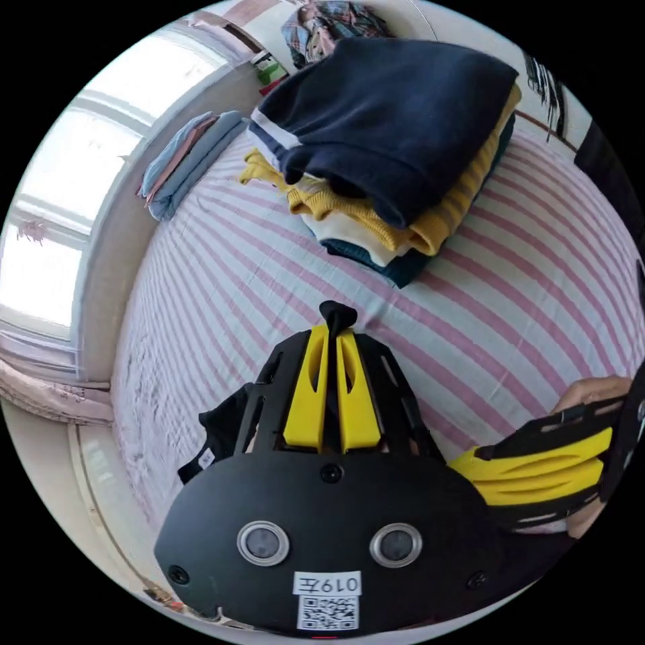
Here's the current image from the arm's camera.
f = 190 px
**What distance is point x=295, y=433 from the camera at?
[A] 12.6 centimetres
[B] 6.4 centimetres**
[B] 6.4 centimetres

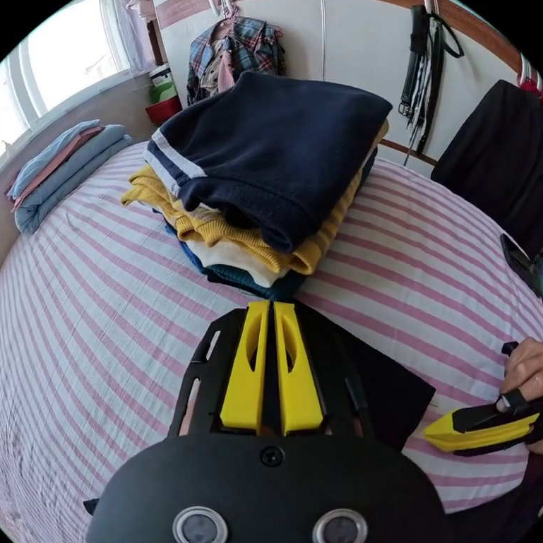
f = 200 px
**What distance is point x=196, y=468 from the camera at?
[A] 3.4 centimetres
[B] 5.0 centimetres
[C] 2.3 centimetres**
[A] 3.4 centimetres

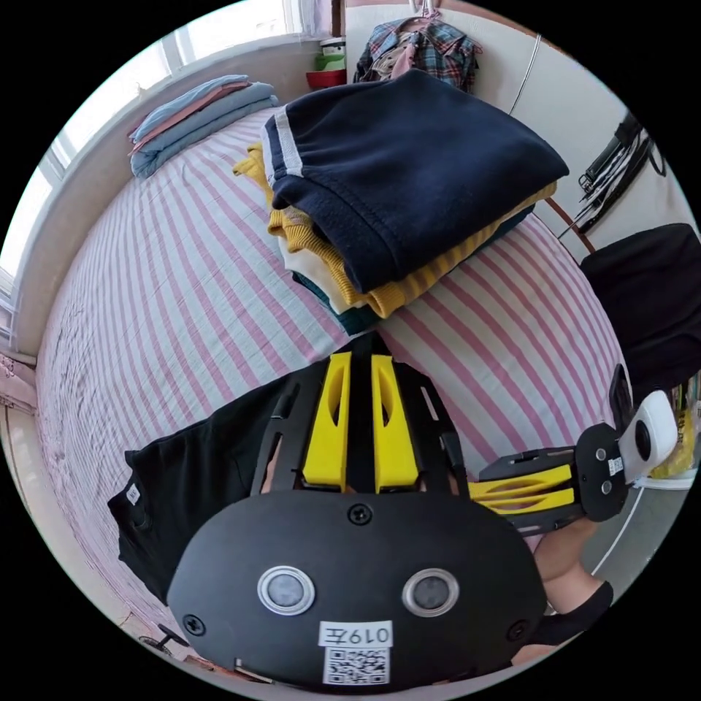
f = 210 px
**What distance is point x=518, y=246 from the camera at?
[A] 22.6 centimetres
[B] 39.1 centimetres**
[A] 22.6 centimetres

